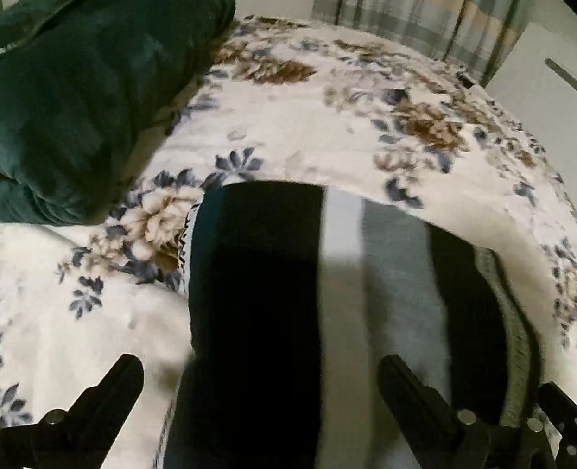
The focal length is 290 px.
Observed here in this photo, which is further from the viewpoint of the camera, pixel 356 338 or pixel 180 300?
pixel 180 300

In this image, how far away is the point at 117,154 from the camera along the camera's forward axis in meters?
0.22

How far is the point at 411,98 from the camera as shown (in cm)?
43.5

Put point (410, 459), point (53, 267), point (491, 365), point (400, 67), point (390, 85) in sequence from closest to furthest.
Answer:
1. point (410, 459)
2. point (491, 365)
3. point (53, 267)
4. point (390, 85)
5. point (400, 67)

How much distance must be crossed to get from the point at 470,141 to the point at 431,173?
17.8 centimetres

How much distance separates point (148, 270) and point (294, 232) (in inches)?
4.77

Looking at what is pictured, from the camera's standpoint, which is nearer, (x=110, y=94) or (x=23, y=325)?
(x=23, y=325)

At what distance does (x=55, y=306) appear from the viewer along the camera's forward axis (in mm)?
170

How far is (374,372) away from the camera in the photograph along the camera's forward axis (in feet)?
0.44

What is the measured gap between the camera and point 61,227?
212 mm

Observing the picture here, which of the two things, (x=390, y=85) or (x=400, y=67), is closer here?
(x=390, y=85)

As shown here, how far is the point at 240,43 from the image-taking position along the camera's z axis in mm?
474

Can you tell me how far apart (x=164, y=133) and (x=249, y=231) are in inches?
8.40

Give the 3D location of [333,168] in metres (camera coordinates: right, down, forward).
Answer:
(0.049, -0.071, 0.297)

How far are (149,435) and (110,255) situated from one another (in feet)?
0.49

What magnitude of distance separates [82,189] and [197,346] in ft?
0.56

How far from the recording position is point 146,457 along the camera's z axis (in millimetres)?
125

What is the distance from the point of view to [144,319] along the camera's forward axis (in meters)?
0.18

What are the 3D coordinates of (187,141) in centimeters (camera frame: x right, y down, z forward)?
(-11.0, -10.9, 29.4)

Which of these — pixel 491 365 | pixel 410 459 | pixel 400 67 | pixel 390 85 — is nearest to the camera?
pixel 410 459

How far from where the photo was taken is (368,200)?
20.3 cm

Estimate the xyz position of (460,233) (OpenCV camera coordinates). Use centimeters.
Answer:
(19.7, -0.8, 28.2)

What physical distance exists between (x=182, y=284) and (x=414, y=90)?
1.730 feet
